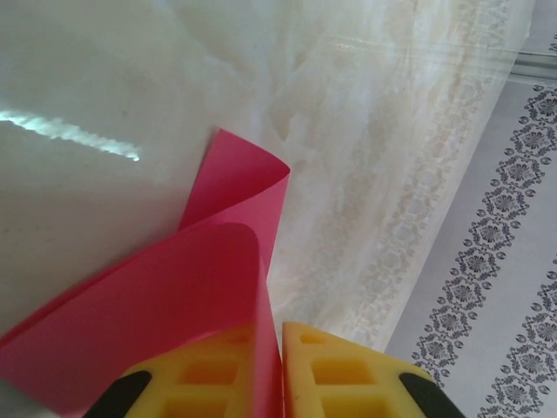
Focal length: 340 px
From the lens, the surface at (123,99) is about 6.1 cm away.
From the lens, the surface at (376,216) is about 22.3 cm away.
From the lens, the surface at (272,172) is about 9.9 cm away.
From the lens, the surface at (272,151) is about 10.3 cm away.
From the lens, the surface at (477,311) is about 61.5 cm away.
